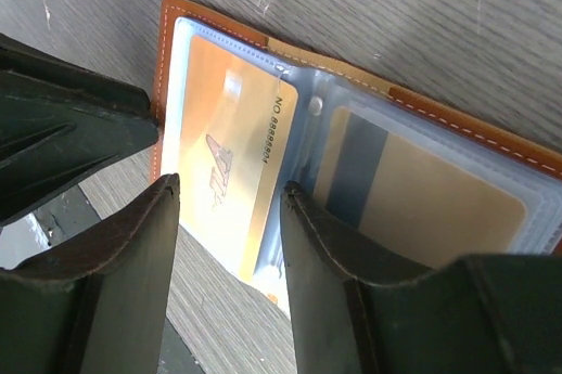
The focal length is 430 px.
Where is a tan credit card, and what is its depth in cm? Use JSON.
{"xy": [423, 207], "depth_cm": 11.3}
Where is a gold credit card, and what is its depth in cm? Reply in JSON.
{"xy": [238, 106], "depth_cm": 15.0}
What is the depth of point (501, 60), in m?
0.097
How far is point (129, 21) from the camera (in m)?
0.204
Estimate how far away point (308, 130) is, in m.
0.134
